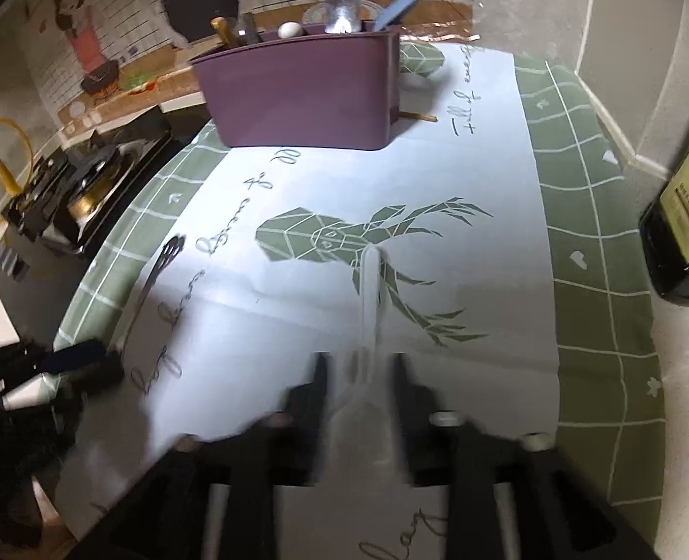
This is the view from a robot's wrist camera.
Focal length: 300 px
I need the actual distance from the purple utensil holder at pixel (302, 92) to point (301, 102), not the on-screen one. Give it in metres. No need to be exact. Digits only.
Answer: 0.01
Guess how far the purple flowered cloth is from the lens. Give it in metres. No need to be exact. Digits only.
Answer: not visible
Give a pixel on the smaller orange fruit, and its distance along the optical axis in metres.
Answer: not in view
Range to point (449, 386)? Give it in metres. No need to be exact. Digits only.
Answer: 0.14
